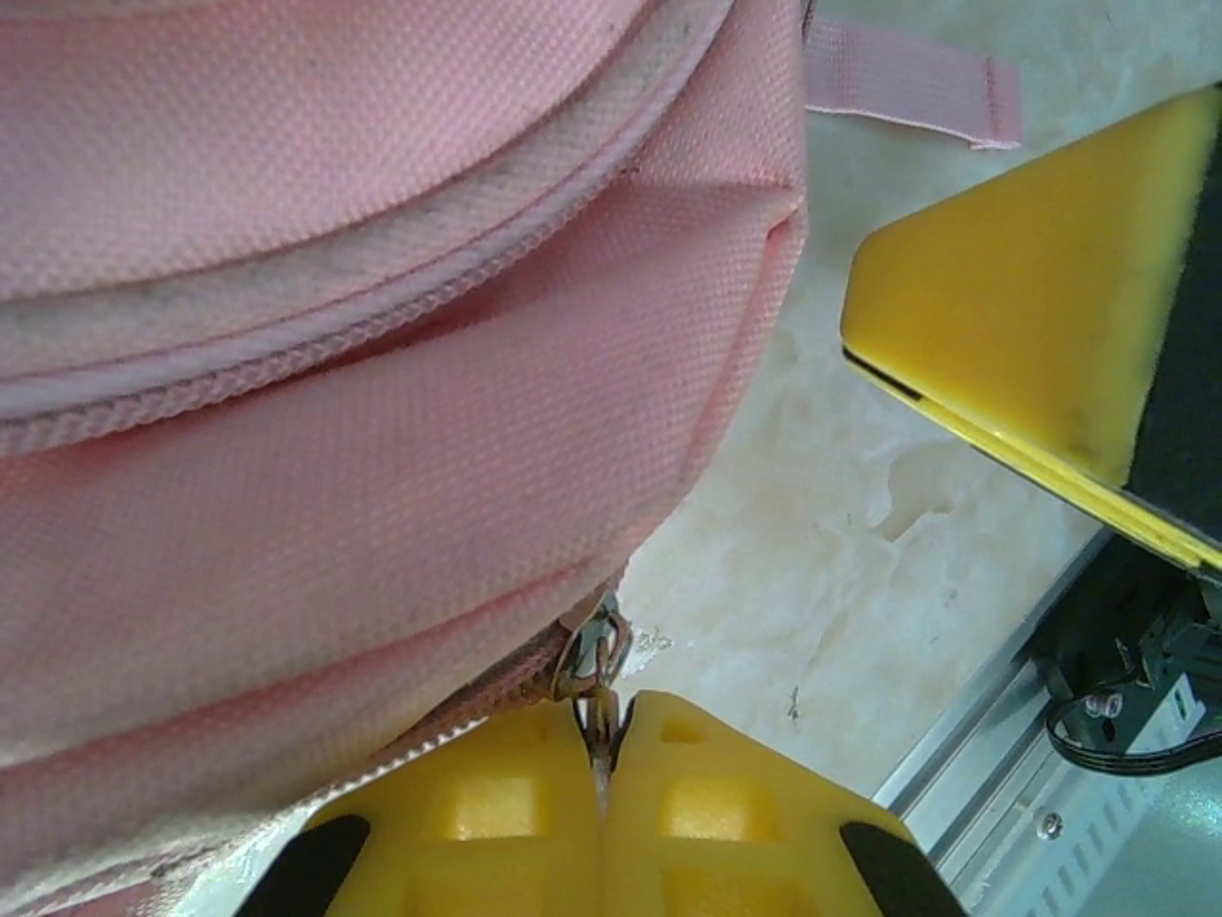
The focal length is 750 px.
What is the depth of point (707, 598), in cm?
20.5
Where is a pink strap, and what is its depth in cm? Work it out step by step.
Pixel: (875, 71)
Endpoints: (904, 124), (923, 40)
Apparent size = sqrt((923 - 904)^2 + (124 - 40)^2) = 86 px
True size: about 2.7 cm
Distance = focal length * true size / apparent size = 750 * 2.7 / 86 = 23.5 cm
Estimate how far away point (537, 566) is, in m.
0.08
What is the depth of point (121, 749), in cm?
6.5
